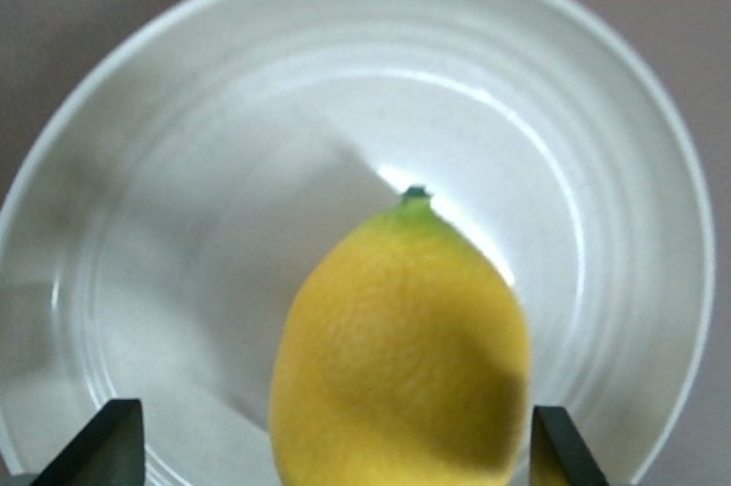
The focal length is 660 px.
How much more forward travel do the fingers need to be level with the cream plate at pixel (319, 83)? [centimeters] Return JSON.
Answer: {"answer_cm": 1.7}
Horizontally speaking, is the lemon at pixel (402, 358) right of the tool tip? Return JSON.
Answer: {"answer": true}
